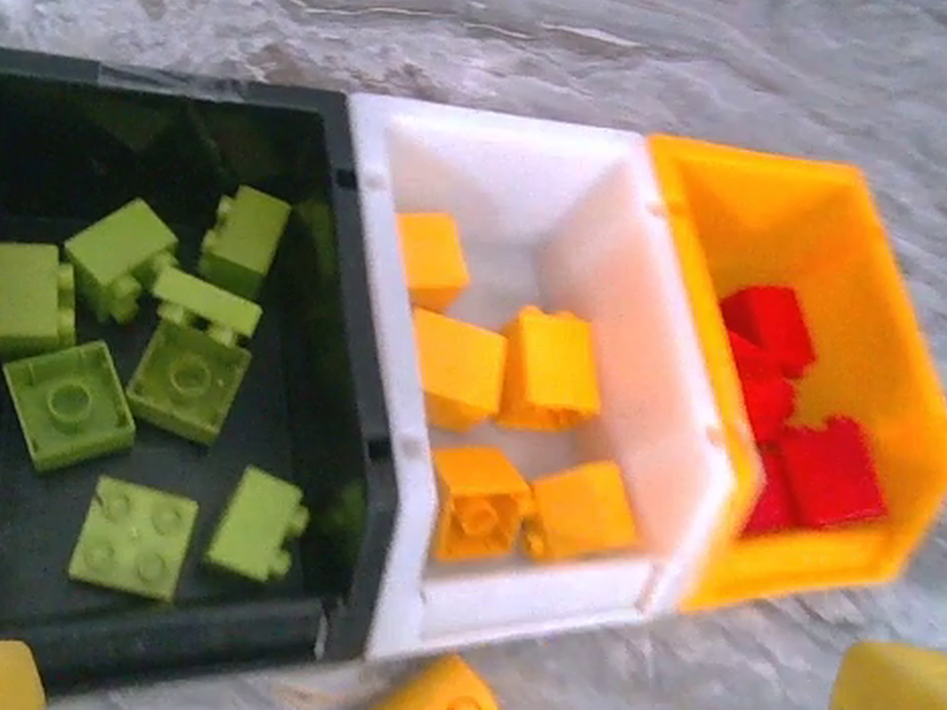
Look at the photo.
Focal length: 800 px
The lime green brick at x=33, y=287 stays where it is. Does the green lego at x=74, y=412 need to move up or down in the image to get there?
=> Up
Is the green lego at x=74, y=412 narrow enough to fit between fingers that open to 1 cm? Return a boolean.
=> False
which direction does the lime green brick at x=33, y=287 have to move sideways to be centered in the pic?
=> Right
